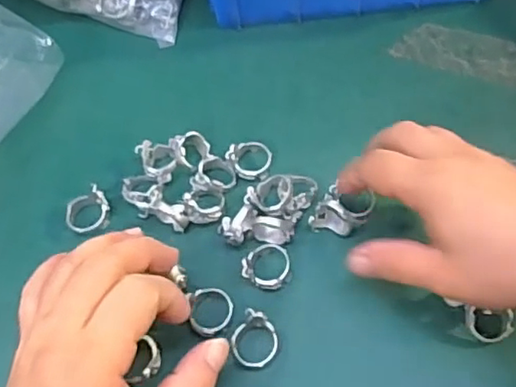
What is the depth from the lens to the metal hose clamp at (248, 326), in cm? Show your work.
Edges: (253, 308), (253, 370)
True size across the view ≈ 3.3 cm
Apparent size = 370 − 308 = 62 px
Focal length ≈ 580 px
Distance from the camera = focal length × true size / apparent size = 580 × 3.3 / 62 = 30.9 cm
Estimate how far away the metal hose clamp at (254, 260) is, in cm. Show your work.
Edges: (241, 266), (290, 266)
True size across the view ≈ 2.8 cm
Apparent size = 290 − 241 = 49 px
Distance from the camera = focal length × true size / apparent size = 580 × 2.8 / 49 = 33.1 cm
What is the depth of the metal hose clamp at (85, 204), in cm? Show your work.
Edges: (92, 184), (91, 233)
True size across the view ≈ 3.1 cm
Apparent size = √((92 − 91)² + (233 − 184)²) = 49 px
Distance from the camera = focal length × true size / apparent size = 580 × 3.1 / 49 = 36.7 cm
